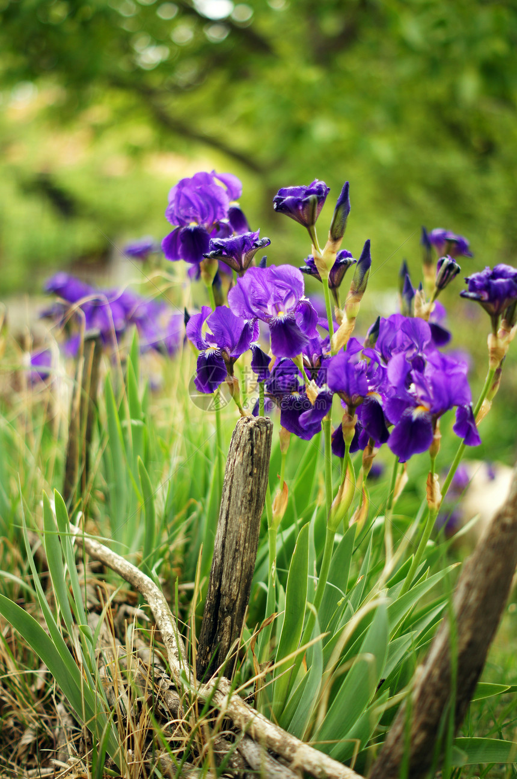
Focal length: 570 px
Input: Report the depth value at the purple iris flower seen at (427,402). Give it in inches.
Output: 22.0
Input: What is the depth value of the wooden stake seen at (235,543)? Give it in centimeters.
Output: 63.3
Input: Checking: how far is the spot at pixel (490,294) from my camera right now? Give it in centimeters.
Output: 58.1
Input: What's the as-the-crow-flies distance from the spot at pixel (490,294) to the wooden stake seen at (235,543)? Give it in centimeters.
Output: 37.8
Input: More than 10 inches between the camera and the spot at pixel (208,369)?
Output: yes
